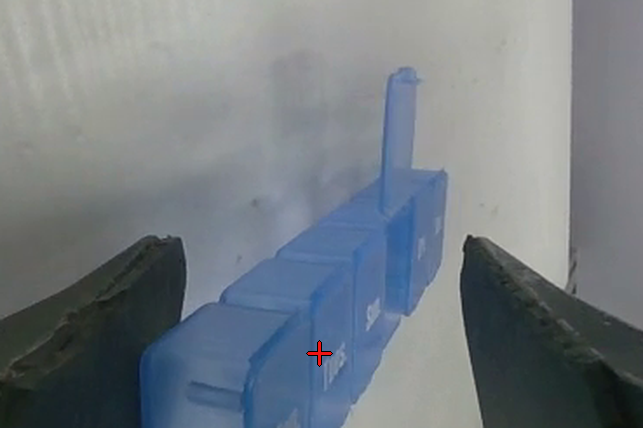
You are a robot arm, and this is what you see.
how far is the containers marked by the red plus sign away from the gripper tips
2.2 cm
